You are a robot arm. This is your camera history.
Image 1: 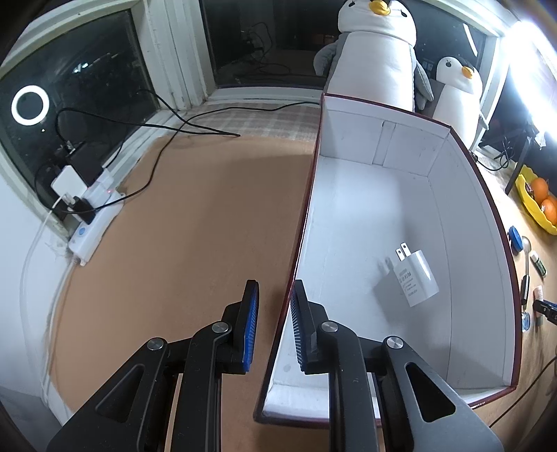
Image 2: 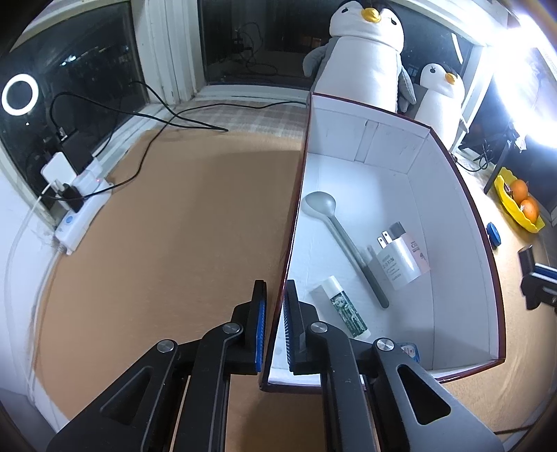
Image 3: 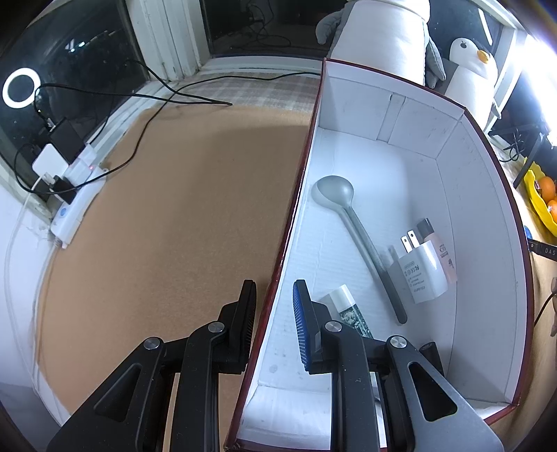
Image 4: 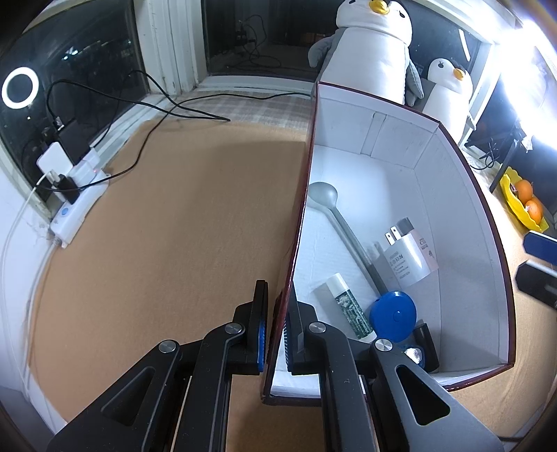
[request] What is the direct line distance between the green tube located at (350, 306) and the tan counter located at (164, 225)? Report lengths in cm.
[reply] Approx. 20.9 cm
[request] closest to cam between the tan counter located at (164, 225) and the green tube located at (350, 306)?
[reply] The green tube
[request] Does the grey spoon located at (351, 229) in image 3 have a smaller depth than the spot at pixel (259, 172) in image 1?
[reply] Yes
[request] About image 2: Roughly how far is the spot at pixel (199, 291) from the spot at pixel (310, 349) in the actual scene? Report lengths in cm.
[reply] Approx. 15.6 cm
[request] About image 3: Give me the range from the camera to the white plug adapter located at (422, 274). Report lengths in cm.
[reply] Approx. 14.1 cm
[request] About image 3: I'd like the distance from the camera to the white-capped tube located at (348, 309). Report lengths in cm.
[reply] Approx. 14.8 cm
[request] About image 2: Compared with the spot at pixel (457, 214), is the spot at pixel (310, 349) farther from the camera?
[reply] No
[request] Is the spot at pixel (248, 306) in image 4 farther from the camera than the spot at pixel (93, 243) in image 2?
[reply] No
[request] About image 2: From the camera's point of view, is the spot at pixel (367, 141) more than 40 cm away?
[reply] No
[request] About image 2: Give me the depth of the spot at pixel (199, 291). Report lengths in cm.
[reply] Approx. 19.9 cm
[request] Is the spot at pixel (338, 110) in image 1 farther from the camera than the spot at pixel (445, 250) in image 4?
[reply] Yes
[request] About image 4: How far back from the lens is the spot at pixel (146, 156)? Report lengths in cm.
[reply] Approx. 28.6 cm
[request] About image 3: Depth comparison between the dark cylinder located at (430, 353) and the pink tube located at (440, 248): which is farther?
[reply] The pink tube
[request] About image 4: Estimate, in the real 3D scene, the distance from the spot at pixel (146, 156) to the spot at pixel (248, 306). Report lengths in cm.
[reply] Approx. 31.4 cm
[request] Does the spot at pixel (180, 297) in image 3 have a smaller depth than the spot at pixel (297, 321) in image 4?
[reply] No
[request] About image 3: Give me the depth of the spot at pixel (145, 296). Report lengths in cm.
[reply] Approx. 17.1 cm
